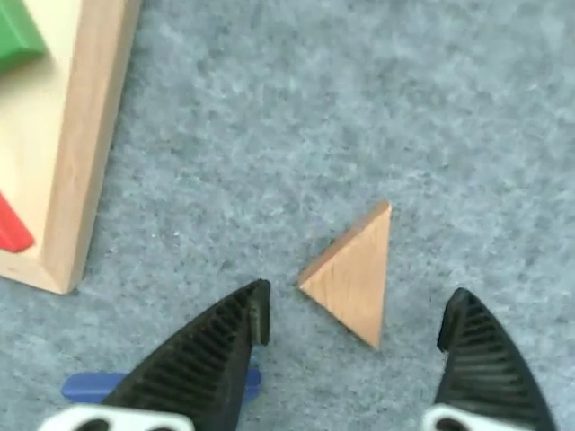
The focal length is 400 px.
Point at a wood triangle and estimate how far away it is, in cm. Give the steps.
Pixel: (352, 274)
Opposite edges: (305, 267), (385, 274)
Size in pixels = sqrt((385 - 305)**2 + (274 - 267)**2) = 80 px
True size ~ 2.4 cm
Distance = focal length * true size / size in pixels = 400 * 2.4 / 80 = 12.0 cm
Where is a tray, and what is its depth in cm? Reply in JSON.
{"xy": [85, 135], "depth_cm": 10.3}
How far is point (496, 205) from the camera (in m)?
0.117
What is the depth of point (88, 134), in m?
0.103
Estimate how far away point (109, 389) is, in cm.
12.9
